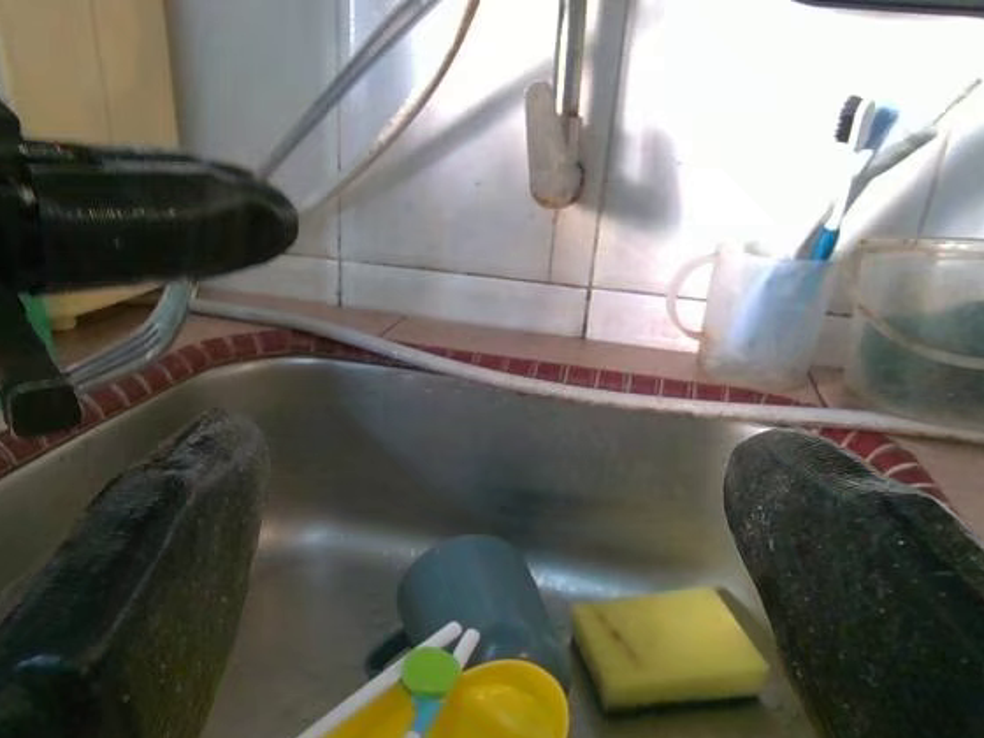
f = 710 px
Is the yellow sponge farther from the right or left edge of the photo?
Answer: left
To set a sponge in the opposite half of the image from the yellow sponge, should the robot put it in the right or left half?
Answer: left
